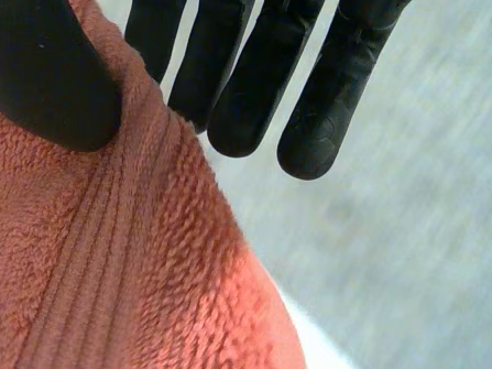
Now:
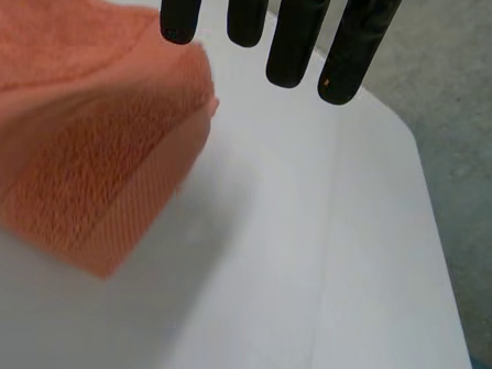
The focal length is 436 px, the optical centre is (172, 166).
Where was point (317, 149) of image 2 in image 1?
out of view
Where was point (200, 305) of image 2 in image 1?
out of view
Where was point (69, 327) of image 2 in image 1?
out of view
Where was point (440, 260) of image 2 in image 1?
out of view
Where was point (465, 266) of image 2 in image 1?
out of view
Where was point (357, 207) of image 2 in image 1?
out of view
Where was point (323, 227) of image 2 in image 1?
out of view
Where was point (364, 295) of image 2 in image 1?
out of view
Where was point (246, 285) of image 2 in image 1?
out of view
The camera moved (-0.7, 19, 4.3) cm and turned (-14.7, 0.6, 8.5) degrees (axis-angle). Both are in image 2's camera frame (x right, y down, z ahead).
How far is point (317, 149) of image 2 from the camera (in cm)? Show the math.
Same point in image 1: out of view, so can't triangulate
Depth by eye ≈ 36.5 cm
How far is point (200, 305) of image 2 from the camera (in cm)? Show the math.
Same point in image 1: out of view, so can't triangulate
Depth by eye ≈ 17.8 cm
